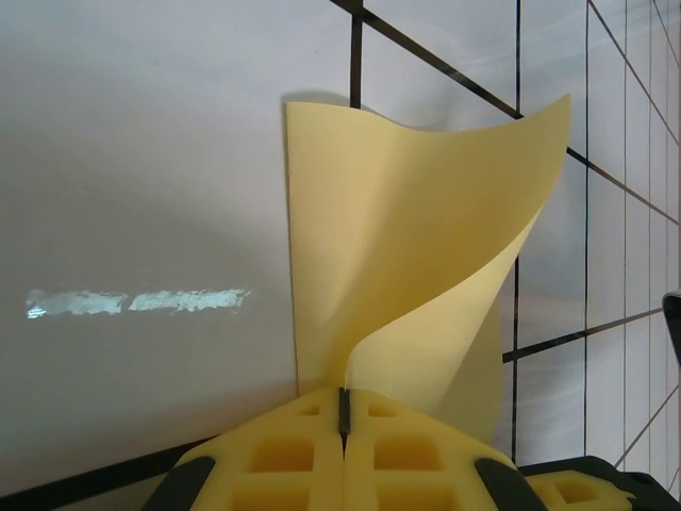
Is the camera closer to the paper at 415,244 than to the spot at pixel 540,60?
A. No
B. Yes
B

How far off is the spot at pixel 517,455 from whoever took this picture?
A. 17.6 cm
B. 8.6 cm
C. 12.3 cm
A

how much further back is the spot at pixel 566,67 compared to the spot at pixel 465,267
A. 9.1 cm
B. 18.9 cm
A

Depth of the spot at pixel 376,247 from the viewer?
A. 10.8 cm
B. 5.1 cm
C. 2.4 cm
A

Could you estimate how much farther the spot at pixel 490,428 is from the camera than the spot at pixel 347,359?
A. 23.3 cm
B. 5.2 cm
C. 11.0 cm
B

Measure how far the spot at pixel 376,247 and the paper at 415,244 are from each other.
1.6 cm

